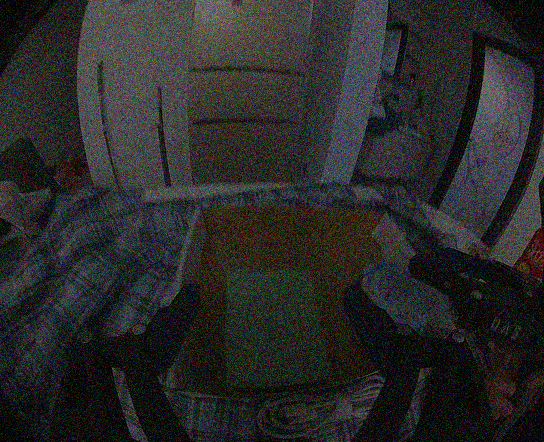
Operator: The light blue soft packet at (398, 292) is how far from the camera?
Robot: 15.4 cm.
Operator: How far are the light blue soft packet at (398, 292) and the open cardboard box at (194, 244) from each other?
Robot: Looks like 19.4 cm.
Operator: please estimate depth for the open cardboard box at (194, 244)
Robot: Its depth is about 19.1 cm.
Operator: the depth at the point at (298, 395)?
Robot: 11.6 cm, roughly.
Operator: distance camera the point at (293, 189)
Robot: About 35.6 cm.
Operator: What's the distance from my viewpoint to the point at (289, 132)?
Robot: Close to 94.9 cm.
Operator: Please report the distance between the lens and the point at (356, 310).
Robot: That's 9.2 cm.
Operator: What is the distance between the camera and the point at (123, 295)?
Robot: The depth is 16.1 cm.
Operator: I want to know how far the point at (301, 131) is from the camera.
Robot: The camera is 146.4 cm from the point at (301, 131).
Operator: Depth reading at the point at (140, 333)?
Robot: That's 6.3 cm.
